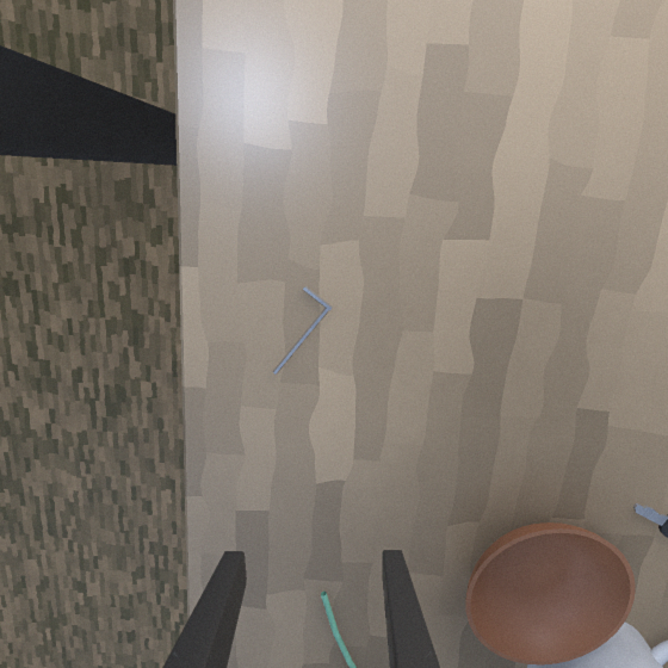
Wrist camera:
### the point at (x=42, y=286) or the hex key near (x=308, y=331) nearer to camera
The hex key near (x=308, y=331) is nearer.

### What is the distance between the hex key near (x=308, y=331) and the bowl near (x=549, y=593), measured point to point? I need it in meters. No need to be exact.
Close to 0.25 m.

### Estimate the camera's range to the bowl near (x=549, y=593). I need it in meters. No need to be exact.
It's 0.36 m away.

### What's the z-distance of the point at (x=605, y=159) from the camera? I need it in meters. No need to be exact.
Looks like 0.28 m.

